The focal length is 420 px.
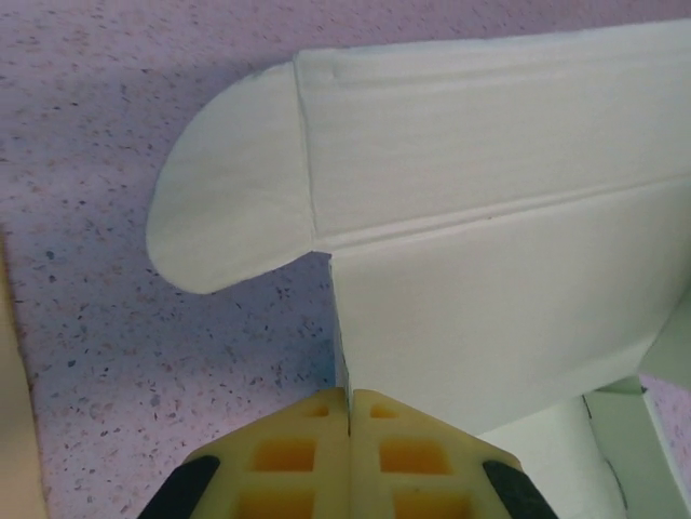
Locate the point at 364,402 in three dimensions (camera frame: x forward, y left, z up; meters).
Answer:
(0.082, -0.004, -0.028)

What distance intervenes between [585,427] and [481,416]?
0.098 m

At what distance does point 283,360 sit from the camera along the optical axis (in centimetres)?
20.5

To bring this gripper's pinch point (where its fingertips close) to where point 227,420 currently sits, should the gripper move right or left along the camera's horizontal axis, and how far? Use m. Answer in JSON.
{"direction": "left", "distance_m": 0.055}

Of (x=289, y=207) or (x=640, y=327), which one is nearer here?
(x=289, y=207)

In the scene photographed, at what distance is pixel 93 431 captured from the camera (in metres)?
0.174

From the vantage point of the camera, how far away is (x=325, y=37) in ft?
0.959

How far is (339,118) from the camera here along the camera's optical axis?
77mm

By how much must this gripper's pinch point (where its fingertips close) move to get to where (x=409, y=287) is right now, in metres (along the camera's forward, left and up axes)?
(0.016, -0.015, 0.027)

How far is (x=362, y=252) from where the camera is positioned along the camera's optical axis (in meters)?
0.097

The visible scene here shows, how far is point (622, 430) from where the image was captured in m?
0.205

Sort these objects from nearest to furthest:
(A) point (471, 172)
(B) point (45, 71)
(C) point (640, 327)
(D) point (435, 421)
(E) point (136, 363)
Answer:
(D) point (435, 421), (A) point (471, 172), (C) point (640, 327), (E) point (136, 363), (B) point (45, 71)

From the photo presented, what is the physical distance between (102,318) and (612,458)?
0.259 m

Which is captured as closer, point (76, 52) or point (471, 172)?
point (471, 172)

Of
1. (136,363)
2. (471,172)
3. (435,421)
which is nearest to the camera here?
(435,421)

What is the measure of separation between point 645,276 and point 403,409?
0.125 meters

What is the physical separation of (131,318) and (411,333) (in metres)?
0.140

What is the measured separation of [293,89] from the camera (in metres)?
0.073

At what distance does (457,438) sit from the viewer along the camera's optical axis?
6.9 centimetres

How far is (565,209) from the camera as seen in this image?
0.118 metres

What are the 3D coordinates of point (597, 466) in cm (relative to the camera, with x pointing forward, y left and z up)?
(21.3, -12.9, -10.6)

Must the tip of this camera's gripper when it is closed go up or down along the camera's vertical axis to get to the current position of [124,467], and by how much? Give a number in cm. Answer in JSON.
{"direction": "down", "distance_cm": 5.2}

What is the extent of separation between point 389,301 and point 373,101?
51mm

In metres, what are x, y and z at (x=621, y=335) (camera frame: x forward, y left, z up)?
(0.167, -0.111, -0.031)

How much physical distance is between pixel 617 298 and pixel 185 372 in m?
0.182

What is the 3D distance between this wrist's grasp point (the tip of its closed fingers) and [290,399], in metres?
0.115

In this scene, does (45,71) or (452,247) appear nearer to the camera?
(452,247)
